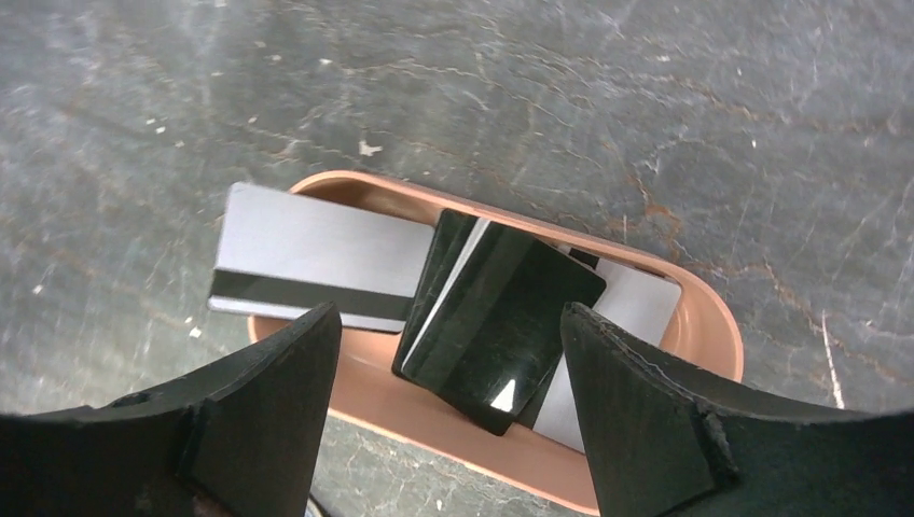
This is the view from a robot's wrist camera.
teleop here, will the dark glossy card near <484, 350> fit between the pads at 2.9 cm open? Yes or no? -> No
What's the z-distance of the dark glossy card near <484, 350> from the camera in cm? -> Around 20.7 cm
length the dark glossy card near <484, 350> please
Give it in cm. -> Around 8.5 cm
